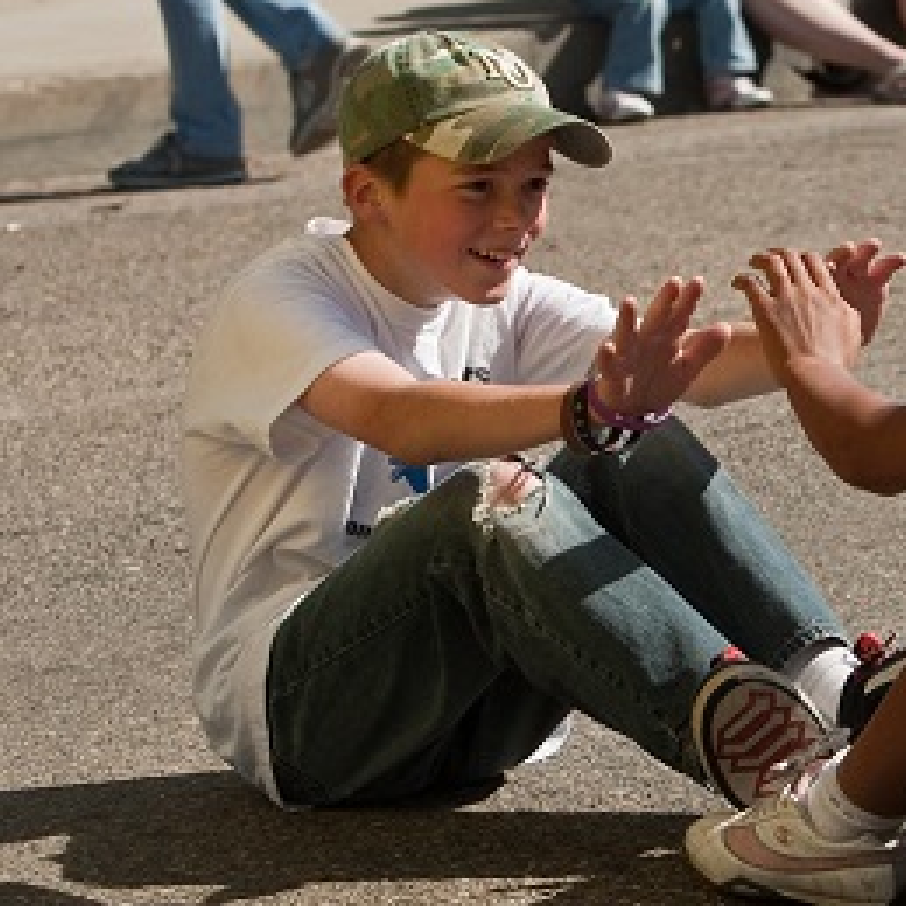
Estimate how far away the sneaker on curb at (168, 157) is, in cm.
1814.1
